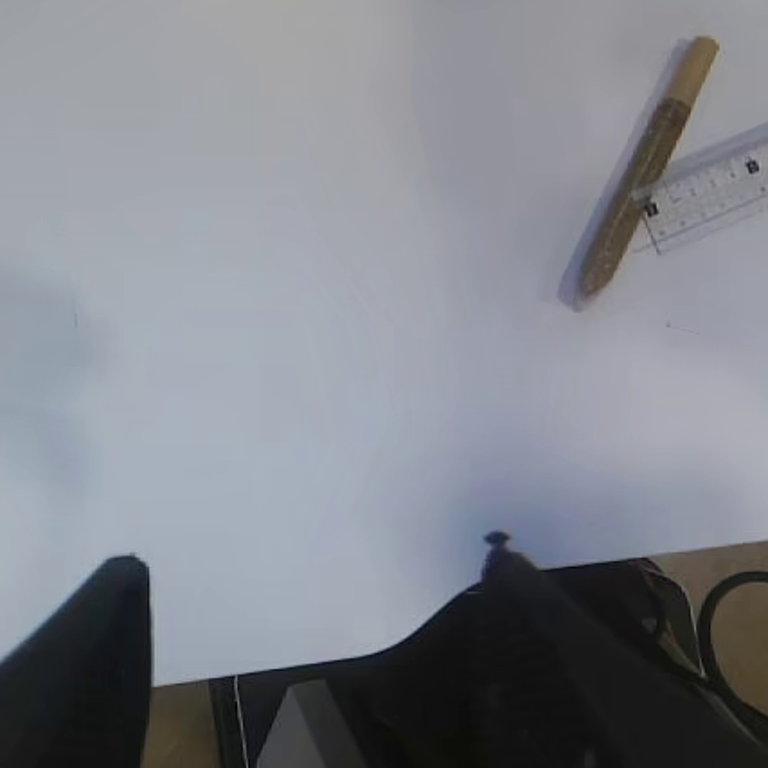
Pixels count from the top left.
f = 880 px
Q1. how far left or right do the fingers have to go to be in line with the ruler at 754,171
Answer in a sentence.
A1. Seen from the wrist camera, the ruler at 754,171 is offset from the fingertips by 198 mm right.

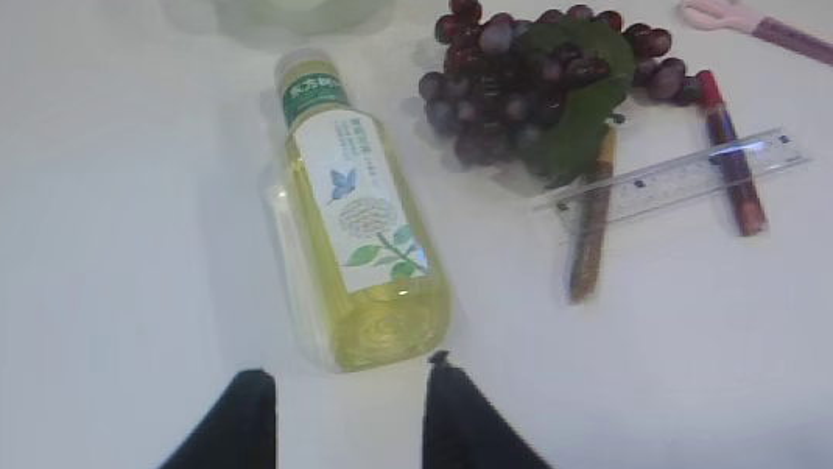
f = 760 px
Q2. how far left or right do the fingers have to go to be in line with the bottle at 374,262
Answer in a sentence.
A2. Seen from the wrist camera, the bottle at 374,262 is offset from the fingertips by 15 mm right.

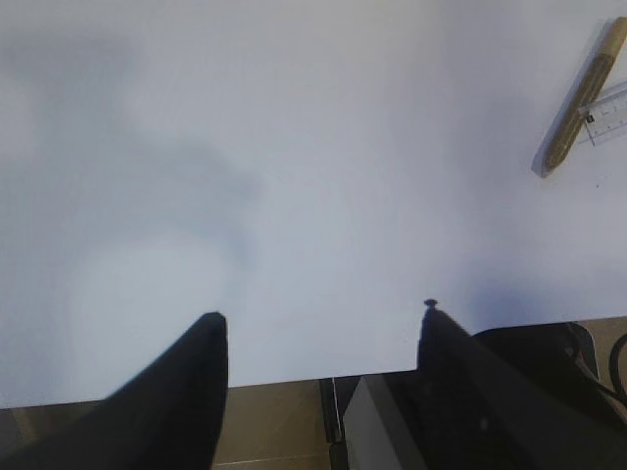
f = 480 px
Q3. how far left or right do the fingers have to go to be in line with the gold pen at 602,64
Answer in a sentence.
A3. Seen from the wrist camera, the gold pen at 602,64 is offset from the fingertips by 204 mm right.

